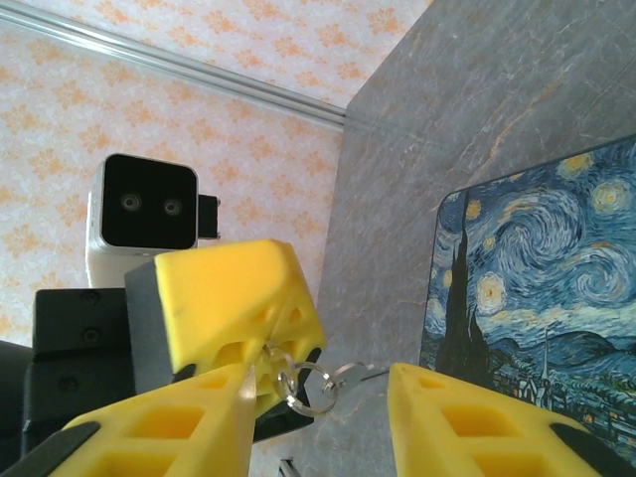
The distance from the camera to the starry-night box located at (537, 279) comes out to 0.185 meters.
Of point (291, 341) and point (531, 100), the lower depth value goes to point (291, 341).
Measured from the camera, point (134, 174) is 0.170 meters away.
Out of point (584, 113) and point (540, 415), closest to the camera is point (540, 415).
